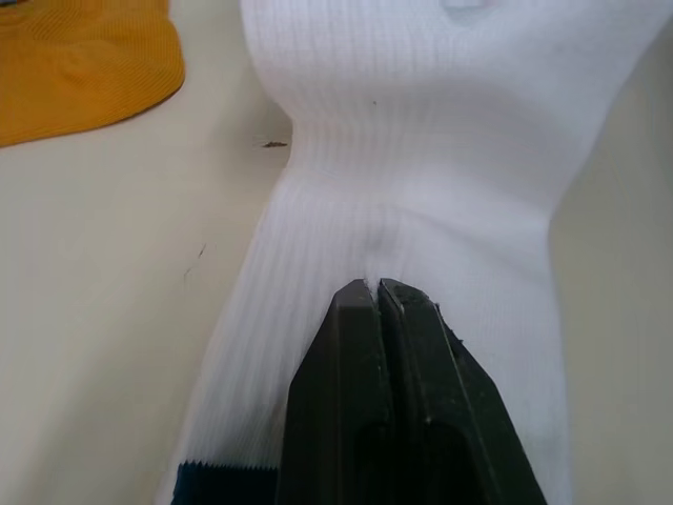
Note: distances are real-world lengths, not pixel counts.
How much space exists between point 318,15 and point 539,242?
0.081m

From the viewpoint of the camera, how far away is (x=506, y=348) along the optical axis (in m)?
0.094

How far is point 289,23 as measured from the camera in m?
0.085

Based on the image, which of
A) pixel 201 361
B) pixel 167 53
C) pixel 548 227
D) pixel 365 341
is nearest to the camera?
pixel 365 341

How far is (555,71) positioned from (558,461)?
0.085 meters

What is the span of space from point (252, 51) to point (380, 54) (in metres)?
0.027

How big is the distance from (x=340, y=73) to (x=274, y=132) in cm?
5.0

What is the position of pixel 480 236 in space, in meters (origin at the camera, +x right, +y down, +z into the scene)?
(0.038, -0.004, 0.110)

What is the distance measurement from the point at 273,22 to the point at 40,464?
0.327ft

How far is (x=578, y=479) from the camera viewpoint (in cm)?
8.4

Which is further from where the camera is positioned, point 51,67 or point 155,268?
point 51,67

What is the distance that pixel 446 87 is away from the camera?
0.304 feet

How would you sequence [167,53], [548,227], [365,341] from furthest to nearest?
1. [167,53]
2. [548,227]
3. [365,341]

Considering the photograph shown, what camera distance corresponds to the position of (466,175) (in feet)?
0.370

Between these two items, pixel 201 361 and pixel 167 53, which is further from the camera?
pixel 167 53

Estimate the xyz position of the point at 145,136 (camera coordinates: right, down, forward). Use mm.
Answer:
(-61, -36, 132)

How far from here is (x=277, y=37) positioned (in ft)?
0.284

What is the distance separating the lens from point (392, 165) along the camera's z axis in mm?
110

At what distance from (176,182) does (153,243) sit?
0.072 feet

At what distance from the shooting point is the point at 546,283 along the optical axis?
107 millimetres

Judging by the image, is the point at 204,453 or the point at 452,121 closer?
the point at 204,453

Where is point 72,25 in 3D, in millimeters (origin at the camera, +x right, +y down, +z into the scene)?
(-96, -82, 150)

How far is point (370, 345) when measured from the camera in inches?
2.62
